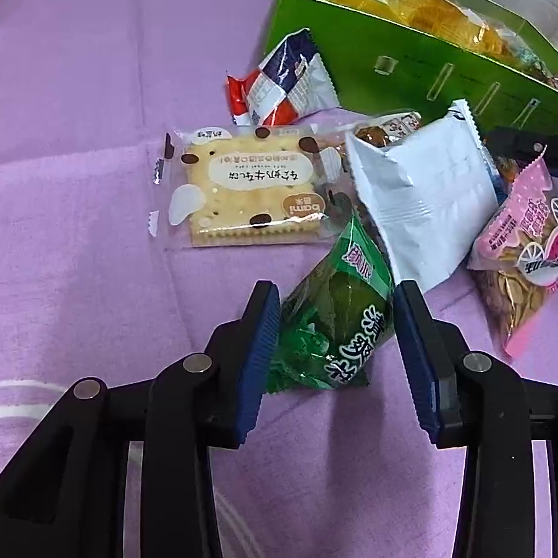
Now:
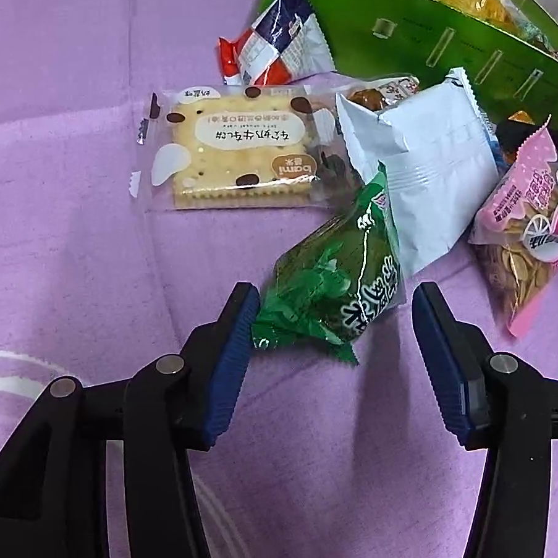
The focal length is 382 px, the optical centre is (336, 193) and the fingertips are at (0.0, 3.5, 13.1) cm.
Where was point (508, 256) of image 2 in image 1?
[504, 280]
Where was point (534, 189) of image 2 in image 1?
[528, 218]
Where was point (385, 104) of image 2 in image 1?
[388, 141]
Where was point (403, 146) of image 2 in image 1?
[407, 181]
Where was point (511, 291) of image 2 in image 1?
[506, 314]
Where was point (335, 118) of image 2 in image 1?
[341, 156]
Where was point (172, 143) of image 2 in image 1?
[187, 183]
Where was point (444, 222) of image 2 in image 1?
[444, 250]
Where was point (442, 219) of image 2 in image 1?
[443, 248]
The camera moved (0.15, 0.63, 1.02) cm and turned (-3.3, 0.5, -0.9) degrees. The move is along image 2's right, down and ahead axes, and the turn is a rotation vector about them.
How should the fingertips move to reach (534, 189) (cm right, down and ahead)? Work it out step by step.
In image 1: (528, 218)
Lens distortion: too large to triangulate
Estimated depth ≈ 14.6 cm
Right of the camera ≈ 8.3 cm
Down from the camera ≈ -0.2 cm
Offset = (right, down, depth) − fingertips = (8.3, -0.2, 14.6) − (0.0, 3.5, 13.1) = (8.3, -3.7, 1.5) cm
Would closing now pinch that exact spot? no
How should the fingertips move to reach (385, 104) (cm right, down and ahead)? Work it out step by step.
In image 1: (388, 141)
Lens distortion: too large to triangulate
Estimated depth ≈ 18.4 cm
Right of the camera = (x − centre x) × depth ÷ focal length = (385 − 336) × 18.4 ÷ 382 = 2.4 cm
Down from the camera = (y − centre y) × depth ÷ focal length = (104 − 193) × 18.4 ÷ 382 = -4.3 cm
Offset = (right, down, depth) − fingertips = (2.4, -4.3, 18.4) − (0.0, 3.5, 13.1) = (2.4, -7.8, 5.3) cm
Would closing now pinch that exact spot? no
